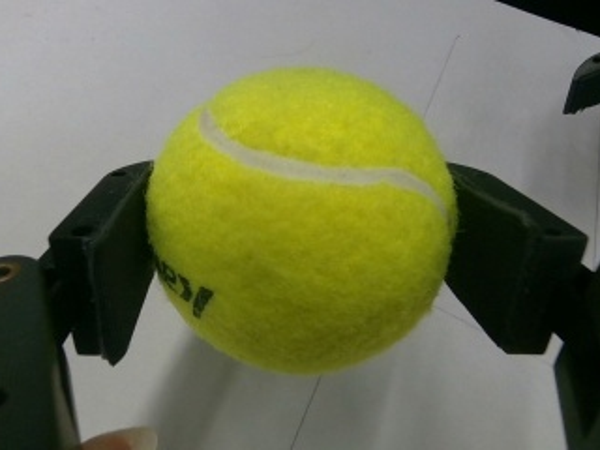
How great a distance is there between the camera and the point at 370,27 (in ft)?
0.842

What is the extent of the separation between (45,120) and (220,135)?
139 mm

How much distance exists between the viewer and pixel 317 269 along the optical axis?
0.073 m

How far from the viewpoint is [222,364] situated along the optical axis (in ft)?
0.446

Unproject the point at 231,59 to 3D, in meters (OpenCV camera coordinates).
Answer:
(-0.037, -0.089, 0.217)

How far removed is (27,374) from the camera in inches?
1.96

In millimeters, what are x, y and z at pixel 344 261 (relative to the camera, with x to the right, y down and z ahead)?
(8, 7, 74)

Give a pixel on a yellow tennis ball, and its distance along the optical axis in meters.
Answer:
(297, 220), 0.072 meters

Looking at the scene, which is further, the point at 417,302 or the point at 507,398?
the point at 507,398

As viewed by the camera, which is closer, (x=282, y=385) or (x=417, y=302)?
(x=417, y=302)

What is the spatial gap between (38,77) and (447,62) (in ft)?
0.739

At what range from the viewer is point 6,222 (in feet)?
0.477

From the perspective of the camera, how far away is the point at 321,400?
137mm

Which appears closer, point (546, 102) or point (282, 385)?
point (282, 385)

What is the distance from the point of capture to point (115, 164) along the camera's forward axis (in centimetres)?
16.8

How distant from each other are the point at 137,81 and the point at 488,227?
17.5 cm

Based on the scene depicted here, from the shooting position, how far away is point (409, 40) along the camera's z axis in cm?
25.7

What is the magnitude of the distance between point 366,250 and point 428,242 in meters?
0.014
